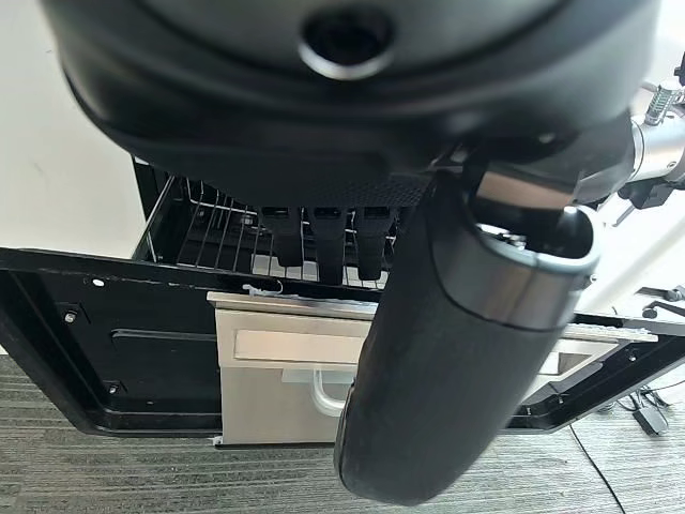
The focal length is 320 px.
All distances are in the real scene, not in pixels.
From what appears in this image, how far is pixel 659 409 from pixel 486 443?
1346 millimetres

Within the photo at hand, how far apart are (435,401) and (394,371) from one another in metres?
0.011

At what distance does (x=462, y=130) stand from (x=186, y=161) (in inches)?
2.02

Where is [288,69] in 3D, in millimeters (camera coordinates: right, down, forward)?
(-11, -31, 49)

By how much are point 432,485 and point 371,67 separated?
10.4cm

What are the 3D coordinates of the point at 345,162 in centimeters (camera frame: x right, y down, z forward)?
(-0.3, -2.1, 6.1)

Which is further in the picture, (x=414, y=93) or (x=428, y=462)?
(x=428, y=462)

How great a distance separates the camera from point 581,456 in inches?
32.29

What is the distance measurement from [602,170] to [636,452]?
119.7cm

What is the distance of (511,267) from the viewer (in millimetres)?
56

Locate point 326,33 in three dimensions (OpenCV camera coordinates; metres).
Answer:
(-0.005, -0.035, 0.047)

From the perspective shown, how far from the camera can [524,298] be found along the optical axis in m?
0.058

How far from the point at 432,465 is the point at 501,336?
0.047 metres

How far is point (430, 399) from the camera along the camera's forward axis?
0.248 feet

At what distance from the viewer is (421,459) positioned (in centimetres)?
8.7

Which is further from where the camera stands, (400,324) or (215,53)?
(400,324)

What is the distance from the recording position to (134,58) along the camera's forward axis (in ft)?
0.156

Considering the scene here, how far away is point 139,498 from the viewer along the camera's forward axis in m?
0.531

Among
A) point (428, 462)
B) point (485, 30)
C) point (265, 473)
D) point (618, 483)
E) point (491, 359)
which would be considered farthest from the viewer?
point (618, 483)

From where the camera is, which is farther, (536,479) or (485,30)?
(536,479)

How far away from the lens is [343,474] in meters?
0.102

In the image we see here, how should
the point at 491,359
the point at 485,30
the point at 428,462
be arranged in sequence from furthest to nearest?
the point at 428,462 > the point at 491,359 > the point at 485,30

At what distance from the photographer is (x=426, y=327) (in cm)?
6.7
